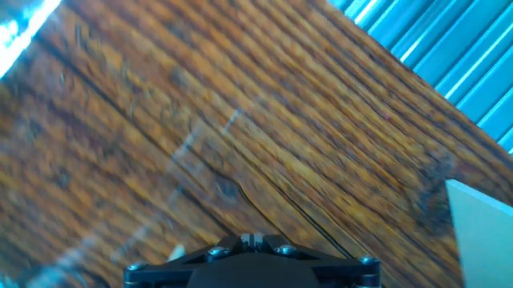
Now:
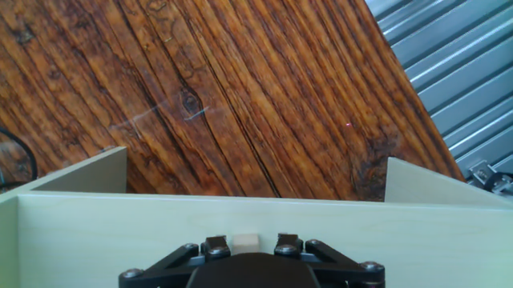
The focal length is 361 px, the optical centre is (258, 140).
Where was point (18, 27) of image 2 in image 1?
[54, 173]
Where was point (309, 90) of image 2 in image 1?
[341, 141]
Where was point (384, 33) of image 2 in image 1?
[401, 59]
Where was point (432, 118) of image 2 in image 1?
[481, 126]
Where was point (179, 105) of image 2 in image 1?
[220, 195]
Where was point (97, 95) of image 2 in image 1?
[142, 208]
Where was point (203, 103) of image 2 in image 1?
[242, 186]
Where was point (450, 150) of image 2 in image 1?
[510, 153]
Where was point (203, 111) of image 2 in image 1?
[244, 193]
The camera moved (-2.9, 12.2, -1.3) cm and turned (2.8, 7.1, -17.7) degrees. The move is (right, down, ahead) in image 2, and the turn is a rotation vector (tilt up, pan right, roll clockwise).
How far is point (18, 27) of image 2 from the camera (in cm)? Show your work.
Match in image 1: (54, 173)
Lens distortion: small
With the camera's turn undone = (54, 173) rotated by (-2.8, -7.1, 17.7) degrees = (-13, 118)
Parallax in y = 118 - 27 = 91 px
Pixels from centre = 118 - 140 = -22 px
Depth = (focal length * move down - pixels from centre * move ahead) / parallax = (361 * 12.2 - (-22) * (-1.3)) / 91 = (4404.2 - 28.6) / 91 = 4375.6 / 91 = 48.1 cm
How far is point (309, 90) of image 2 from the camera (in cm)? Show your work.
Match in image 1: (341, 141)
Lens distortion: small
With the camera's turn undone = (341, 141) rotated by (-2.8, -7.1, 17.7) degrees = (289, 176)
Parallax in y = 176 - 90 = 86 px
Pixels from centre = 176 - 140 = 36 px
Depth = (focal length * move down - pixels from centre * move ahead) / parallax = (361 * 12.2 - 36 * (-1.3)) / 86 = (4404.2 - (-46.8)) / 86 = 4451 / 86 = 51.8 cm
